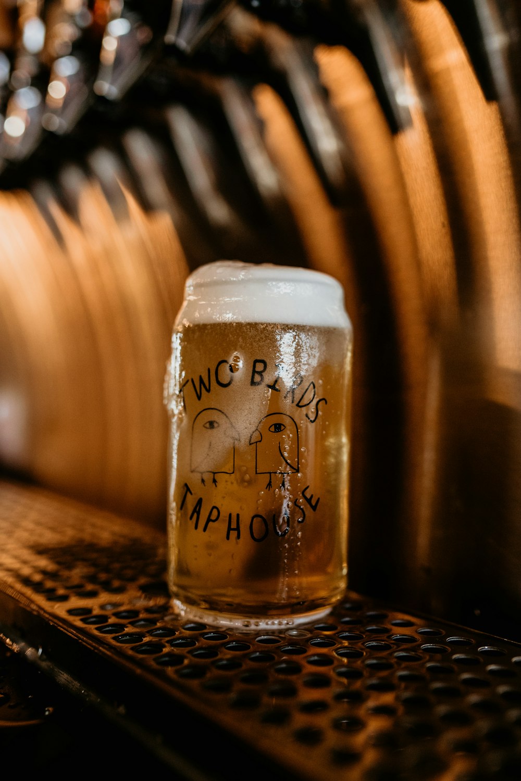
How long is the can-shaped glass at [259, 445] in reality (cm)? About 13.5 cm.
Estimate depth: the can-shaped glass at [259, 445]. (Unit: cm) About 33.6 cm.
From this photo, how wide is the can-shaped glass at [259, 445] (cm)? About 6.6 cm.
